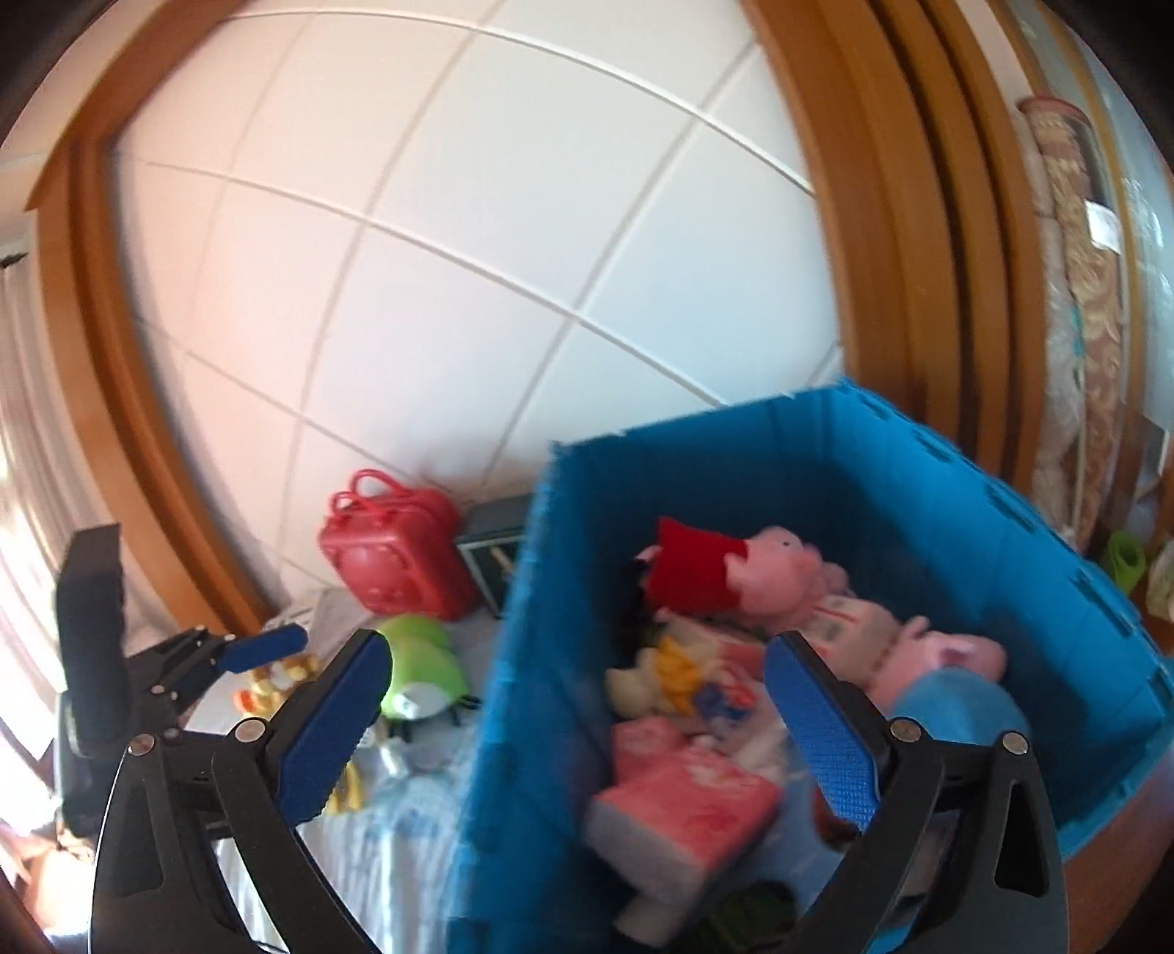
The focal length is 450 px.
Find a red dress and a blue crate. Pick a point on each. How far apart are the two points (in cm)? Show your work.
Red dress: pixel (723, 569), depth ≈ 44.8 cm
Blue crate: pixel (954, 470), depth ≈ 29.4 cm
Offset across the image ≈ 20.4 cm
Depth offset = 44.8 - 29.4 = 15.4 cm
Straight-line distance = sqrt(offset across the image^2 + depth offset^2) = sqrt(20.4^2 + 15.4^2) = 25.6 cm
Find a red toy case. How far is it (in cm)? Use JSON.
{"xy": [397, 562], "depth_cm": 68.9}
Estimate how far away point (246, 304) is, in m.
0.681
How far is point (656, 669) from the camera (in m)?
0.398
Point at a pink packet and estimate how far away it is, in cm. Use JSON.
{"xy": [683, 800], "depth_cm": 22.5}
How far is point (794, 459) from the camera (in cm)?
55.7
